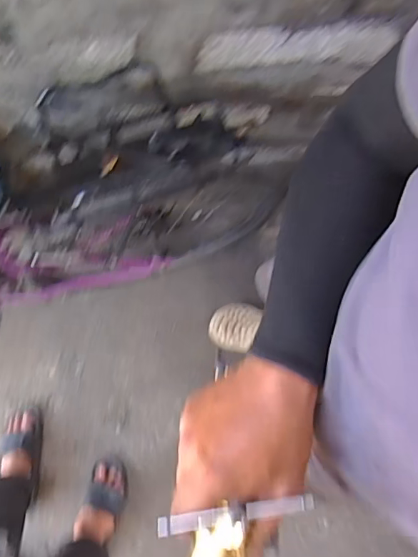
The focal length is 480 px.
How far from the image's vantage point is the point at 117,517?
136.7 centimetres

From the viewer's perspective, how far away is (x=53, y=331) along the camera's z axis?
1438mm

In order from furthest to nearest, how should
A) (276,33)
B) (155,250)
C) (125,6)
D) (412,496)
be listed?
(155,250) → (276,33) → (125,6) → (412,496)

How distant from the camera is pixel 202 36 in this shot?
0.65 metres

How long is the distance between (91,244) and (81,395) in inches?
26.37

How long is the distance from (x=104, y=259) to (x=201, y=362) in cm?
63.1

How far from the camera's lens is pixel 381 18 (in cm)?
61.4

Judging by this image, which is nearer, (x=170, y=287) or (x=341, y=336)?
(x=341, y=336)

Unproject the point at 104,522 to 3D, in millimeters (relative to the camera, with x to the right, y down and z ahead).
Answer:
(-284, 659, 1337)

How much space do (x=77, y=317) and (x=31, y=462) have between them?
1.347 ft

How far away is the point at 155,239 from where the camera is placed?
1134 millimetres

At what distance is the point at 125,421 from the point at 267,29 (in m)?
1.15

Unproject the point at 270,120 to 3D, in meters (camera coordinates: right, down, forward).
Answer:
(0.118, -0.304, 0.896)

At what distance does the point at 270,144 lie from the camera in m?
1.02

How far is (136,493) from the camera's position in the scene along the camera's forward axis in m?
1.41

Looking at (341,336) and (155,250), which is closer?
(341,336)

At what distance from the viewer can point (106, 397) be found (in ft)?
4.76

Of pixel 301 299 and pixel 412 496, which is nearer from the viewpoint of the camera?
pixel 412 496

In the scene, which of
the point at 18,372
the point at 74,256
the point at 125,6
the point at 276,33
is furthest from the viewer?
the point at 18,372

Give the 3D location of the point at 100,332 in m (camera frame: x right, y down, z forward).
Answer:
(-0.334, 0.165, 1.472)

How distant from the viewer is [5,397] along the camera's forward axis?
1422 millimetres

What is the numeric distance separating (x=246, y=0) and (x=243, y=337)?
978 millimetres

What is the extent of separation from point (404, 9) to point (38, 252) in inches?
27.86
